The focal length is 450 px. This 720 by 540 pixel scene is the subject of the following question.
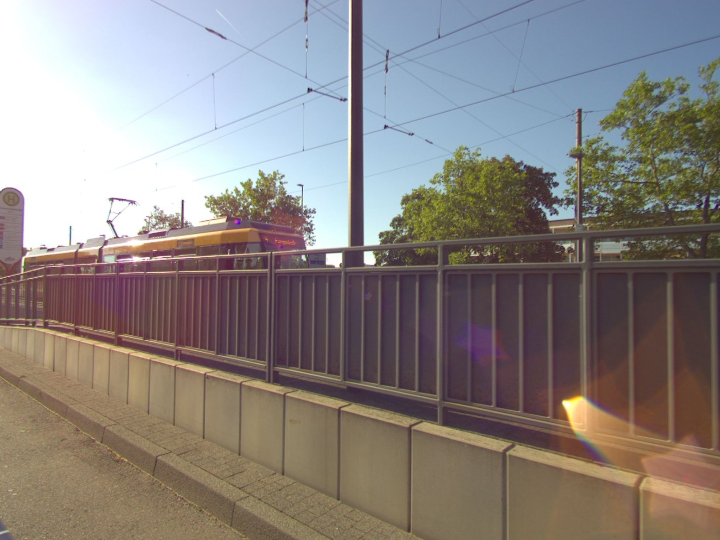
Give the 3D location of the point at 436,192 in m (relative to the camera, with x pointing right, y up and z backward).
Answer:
(5.16, 5.18, -31.74)

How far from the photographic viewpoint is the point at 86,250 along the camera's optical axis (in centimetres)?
2232

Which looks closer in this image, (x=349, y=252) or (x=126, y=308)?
(x=349, y=252)

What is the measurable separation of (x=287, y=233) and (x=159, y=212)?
165 ft

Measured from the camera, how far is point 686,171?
89.8 feet

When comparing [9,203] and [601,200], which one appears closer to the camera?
[9,203]

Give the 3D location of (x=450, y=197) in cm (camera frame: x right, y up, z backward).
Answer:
(550, 434, -2840)

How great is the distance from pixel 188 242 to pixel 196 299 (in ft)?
42.3

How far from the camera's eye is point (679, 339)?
184 cm

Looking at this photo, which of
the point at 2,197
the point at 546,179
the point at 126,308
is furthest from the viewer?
the point at 546,179

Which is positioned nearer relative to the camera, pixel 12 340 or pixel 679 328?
pixel 679 328

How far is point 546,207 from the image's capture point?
36.7 metres

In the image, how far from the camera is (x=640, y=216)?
1.90m

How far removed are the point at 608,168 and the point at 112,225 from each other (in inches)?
1039

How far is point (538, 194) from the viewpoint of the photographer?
3633 centimetres

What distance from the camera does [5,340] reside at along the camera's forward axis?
7.94m

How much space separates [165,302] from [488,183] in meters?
27.2

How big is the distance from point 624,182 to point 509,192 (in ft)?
22.1

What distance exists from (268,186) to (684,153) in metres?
32.6

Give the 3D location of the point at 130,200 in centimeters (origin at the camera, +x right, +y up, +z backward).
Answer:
(-1176, 346, -2241)

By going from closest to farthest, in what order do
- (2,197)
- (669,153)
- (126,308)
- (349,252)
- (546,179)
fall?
(349,252), (126,308), (2,197), (669,153), (546,179)

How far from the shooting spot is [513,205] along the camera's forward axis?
3112 cm

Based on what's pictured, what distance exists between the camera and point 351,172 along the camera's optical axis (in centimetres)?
312
